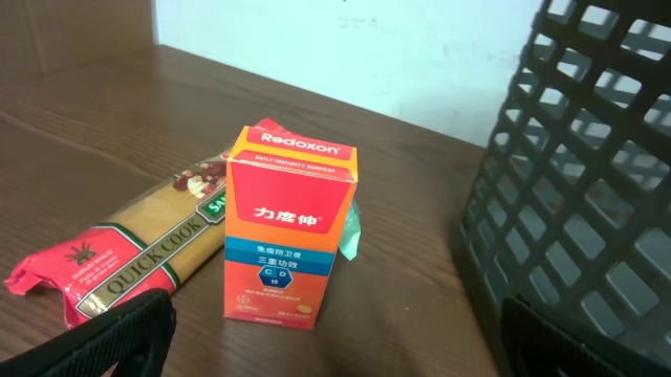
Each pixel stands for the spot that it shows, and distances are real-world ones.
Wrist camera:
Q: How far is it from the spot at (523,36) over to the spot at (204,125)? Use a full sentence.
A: The spot at (204,125) lies at a distance from the spot at (523,36) of about 47.8 cm.
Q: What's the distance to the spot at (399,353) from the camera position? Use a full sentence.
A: From the look of it, the spot at (399,353) is 26.2 cm from the camera.
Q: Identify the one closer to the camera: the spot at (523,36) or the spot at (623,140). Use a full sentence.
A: Of the spot at (623,140) and the spot at (523,36), the one nearer the lens is the spot at (623,140).
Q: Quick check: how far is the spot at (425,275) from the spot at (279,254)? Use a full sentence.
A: A string stretched from the spot at (425,275) to the spot at (279,254) would measure 17.5 cm.
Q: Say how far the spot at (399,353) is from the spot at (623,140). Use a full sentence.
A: Going straight from the spot at (399,353) to the spot at (623,140) covers 20.2 cm.
